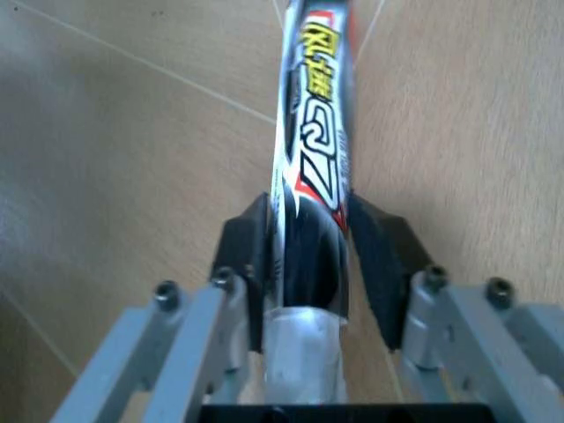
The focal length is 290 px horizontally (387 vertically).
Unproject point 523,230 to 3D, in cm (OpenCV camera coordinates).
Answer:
(11.5, 0.6, 13.3)

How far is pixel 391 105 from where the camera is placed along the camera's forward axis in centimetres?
16.8

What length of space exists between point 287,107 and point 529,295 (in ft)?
0.409

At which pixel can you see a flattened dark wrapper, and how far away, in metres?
[313,166], 0.121 metres

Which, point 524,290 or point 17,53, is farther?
point 17,53

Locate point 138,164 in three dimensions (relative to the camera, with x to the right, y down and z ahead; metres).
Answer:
(-0.096, -0.025, 0.194)

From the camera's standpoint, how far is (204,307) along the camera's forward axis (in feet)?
0.251

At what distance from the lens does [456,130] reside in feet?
0.509

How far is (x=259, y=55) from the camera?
20.3 centimetres

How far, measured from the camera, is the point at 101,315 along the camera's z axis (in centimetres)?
16.3

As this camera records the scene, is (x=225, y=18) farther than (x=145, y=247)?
Yes

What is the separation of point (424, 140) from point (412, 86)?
0.029 metres

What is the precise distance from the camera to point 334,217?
11.7cm

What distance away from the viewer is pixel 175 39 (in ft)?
0.748

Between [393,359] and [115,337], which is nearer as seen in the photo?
[115,337]

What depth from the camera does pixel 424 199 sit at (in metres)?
0.147

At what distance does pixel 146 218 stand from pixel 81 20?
192 millimetres

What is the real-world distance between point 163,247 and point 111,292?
0.118 ft
